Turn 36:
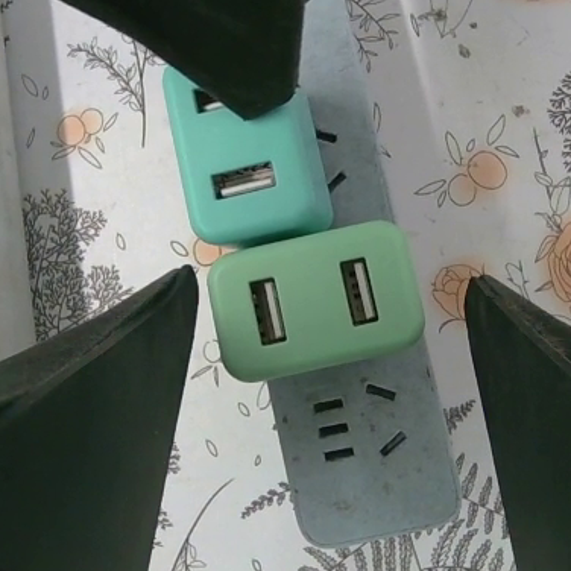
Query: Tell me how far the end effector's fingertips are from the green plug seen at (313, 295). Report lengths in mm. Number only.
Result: 36
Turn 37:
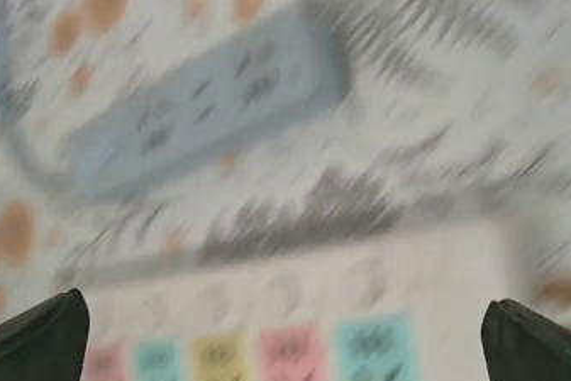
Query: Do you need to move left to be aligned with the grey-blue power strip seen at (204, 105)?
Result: Yep
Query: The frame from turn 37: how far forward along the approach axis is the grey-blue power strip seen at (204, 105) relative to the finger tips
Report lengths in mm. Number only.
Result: 176
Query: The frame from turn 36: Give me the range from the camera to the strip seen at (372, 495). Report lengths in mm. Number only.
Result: 154
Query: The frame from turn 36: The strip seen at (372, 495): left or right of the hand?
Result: right
